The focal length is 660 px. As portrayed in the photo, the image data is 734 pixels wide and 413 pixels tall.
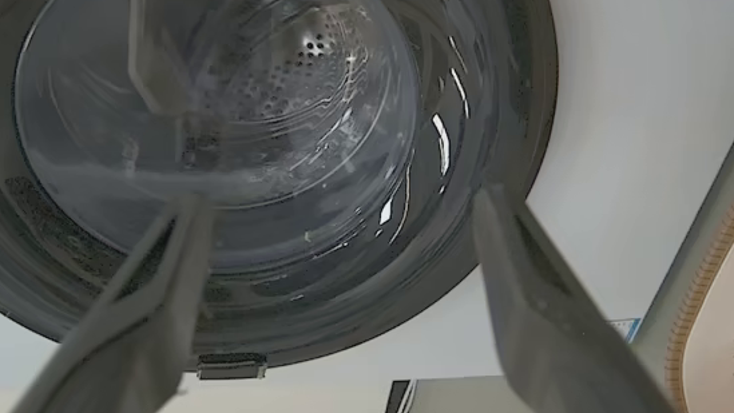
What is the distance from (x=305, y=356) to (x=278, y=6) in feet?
1.07

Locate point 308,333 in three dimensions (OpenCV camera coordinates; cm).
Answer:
(-5.7, 11.7, 62.4)

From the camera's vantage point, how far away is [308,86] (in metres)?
0.54

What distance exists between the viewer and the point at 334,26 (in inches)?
19.84

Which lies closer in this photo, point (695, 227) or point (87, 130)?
point (87, 130)

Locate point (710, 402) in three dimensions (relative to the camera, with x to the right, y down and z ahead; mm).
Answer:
(255, 145, 514)

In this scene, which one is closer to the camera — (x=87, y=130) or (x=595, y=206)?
(x=87, y=130)

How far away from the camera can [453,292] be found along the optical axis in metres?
0.66

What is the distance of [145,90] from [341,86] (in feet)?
0.52

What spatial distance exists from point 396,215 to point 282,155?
11.3cm

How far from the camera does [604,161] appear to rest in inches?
23.84

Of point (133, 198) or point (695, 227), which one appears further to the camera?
point (695, 227)

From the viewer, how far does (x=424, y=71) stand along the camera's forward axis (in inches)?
20.10

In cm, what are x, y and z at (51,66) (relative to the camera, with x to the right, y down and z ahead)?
(-23.4, -10.4, 46.8)

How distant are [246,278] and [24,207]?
0.20m

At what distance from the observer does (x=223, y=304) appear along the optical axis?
0.60m

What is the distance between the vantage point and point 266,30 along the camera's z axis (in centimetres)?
50.4

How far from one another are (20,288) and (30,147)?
0.12 m

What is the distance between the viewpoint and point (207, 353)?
60.6cm

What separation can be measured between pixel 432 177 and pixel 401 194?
3.2 centimetres

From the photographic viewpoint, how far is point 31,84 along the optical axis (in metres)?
0.47
